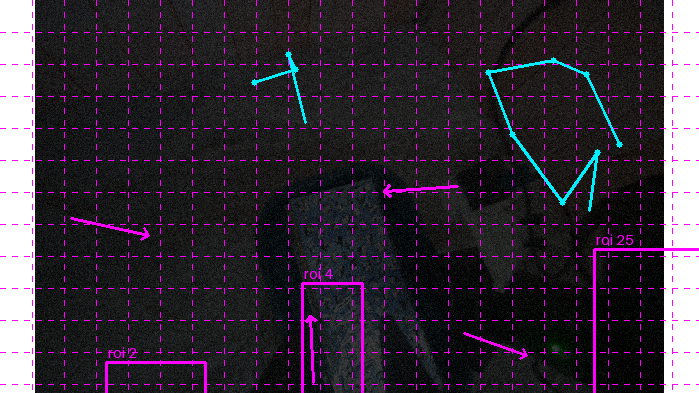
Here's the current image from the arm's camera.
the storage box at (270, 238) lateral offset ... Left: 0.073 m.
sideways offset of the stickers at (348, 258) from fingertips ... Right: 0.004 m.
